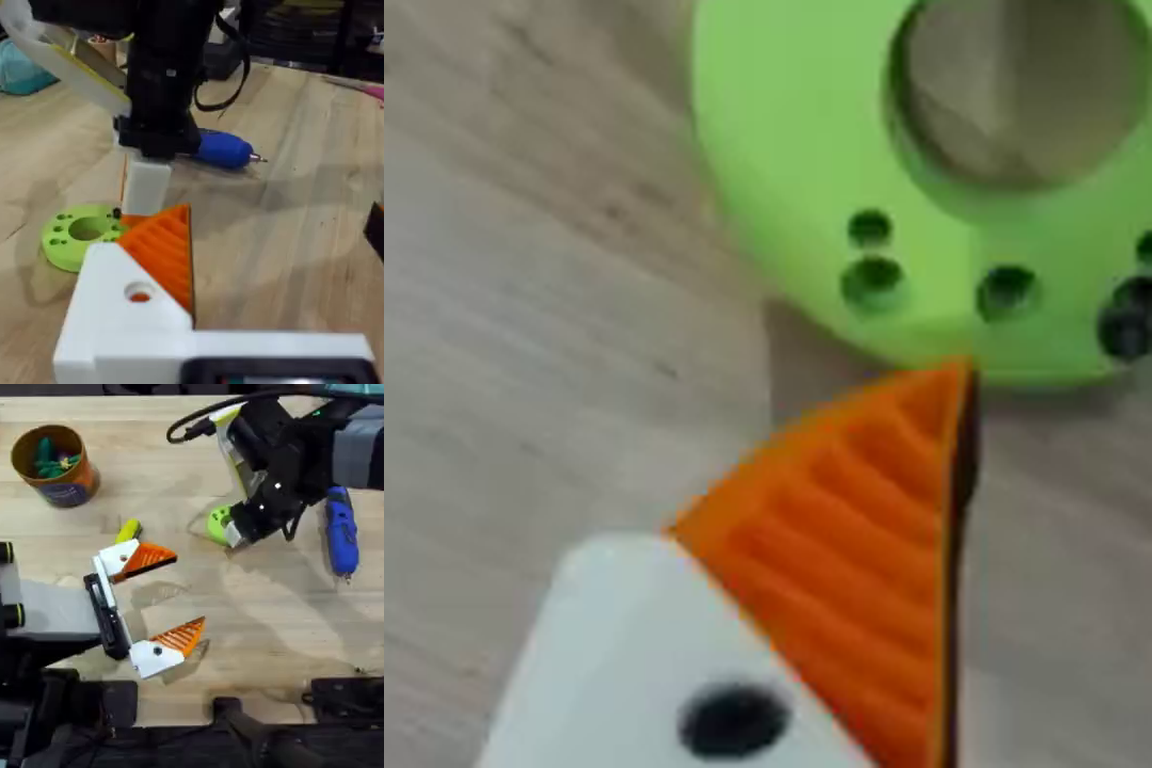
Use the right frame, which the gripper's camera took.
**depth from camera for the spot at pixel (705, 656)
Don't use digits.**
five inches

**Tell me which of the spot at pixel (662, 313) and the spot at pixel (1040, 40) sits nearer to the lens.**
the spot at pixel (1040, 40)

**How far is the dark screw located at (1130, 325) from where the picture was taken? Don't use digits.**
eight inches

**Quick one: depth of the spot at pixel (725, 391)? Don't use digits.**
nine inches

